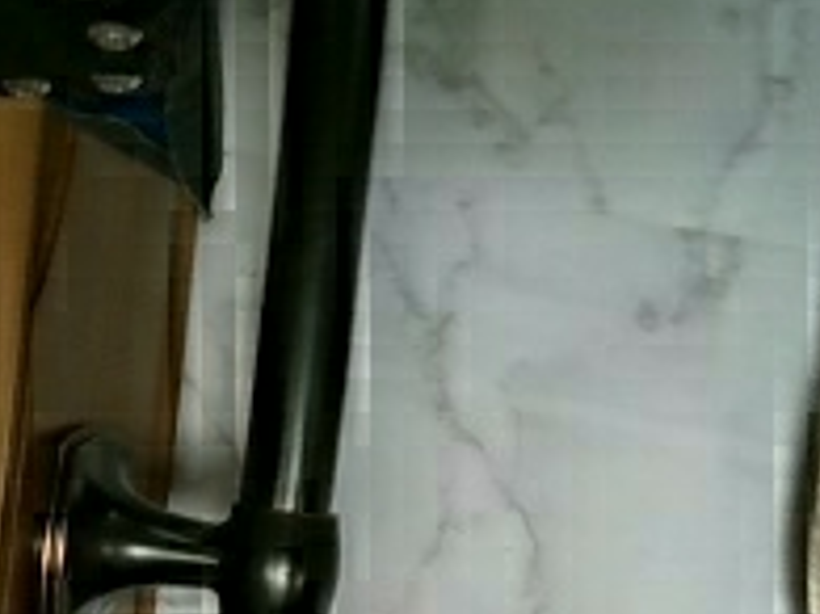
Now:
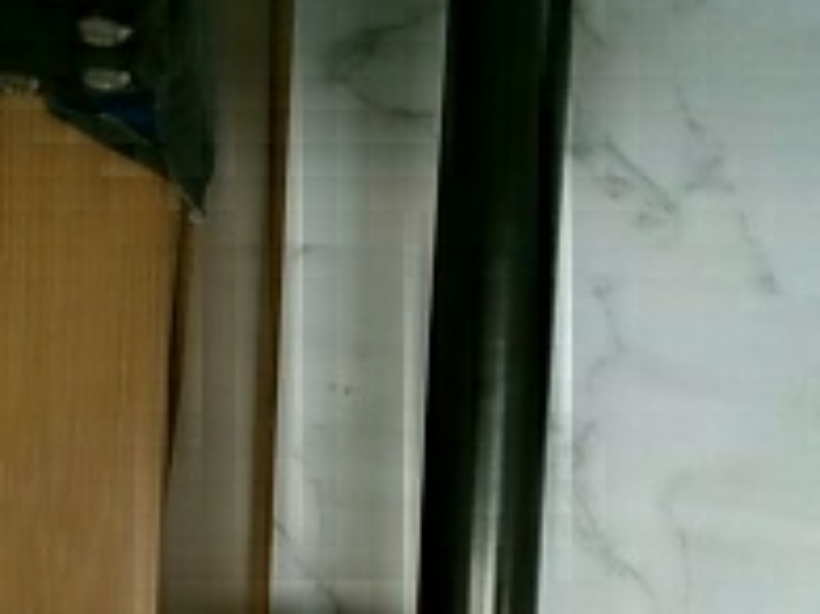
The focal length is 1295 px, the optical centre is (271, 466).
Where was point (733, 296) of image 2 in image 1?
[572, 216]
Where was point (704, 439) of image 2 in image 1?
[540, 334]
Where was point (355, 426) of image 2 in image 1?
[257, 306]
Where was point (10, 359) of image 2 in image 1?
out of view
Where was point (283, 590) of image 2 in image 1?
[188, 438]
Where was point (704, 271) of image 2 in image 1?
[550, 193]
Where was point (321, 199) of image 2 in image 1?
[243, 116]
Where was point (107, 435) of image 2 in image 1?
out of view
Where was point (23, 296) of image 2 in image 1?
out of view
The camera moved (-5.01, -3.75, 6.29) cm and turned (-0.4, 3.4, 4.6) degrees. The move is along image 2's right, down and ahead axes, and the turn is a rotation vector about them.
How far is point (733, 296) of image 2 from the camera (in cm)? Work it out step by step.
In image 1: (572, 216)
Lens distortion: small
Without the rotation = (572, 216) rotated by (0.4, -3.4, -4.6) degrees = (471, 189)
Shift in x = 471 − 733 = -262 px
Pixels from centre = 471 − 271 = 200 px
Depth = (focal length × move right − pixels from centre × move ahead) / shift = (1295 × (-5.01) − 200 × 6.29) / (-262) = (-6487.95 − 1258) / (-262) = -7745.95 / (-262) = 29.6 cm
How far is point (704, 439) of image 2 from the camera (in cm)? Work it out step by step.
In image 1: (540, 334)
Lens distortion: small
Without the rotation = (540, 334) rotated by (0.4, -3.4, -4.6) degrees = (449, 308)
Shift in x = 449 − 704 = -255 px
Pixels from centre = 449 − 271 = 178 px
Depth = (focal length × move right − pixels from centre × move ahead) / shift = (1295 × (-5.01) − 178 × 6.29) / (-255) = (-6487.95 − 1119.62) / (-255) = -7607.57 / (-255) = 29.8 cm
